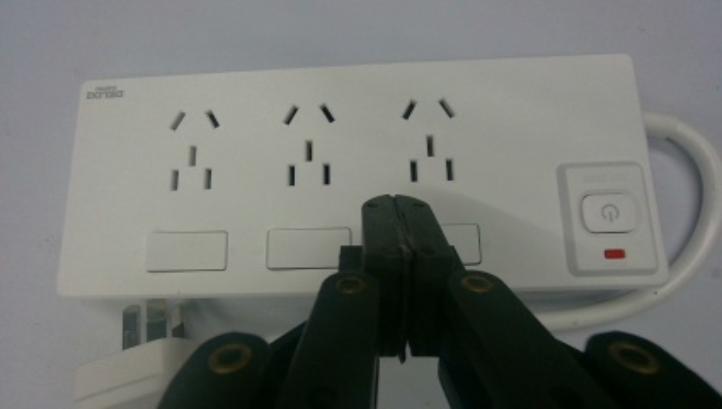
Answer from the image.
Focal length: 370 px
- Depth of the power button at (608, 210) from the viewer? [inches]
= 4.8
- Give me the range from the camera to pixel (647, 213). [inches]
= 4.8
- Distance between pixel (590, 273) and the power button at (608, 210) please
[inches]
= 0.9
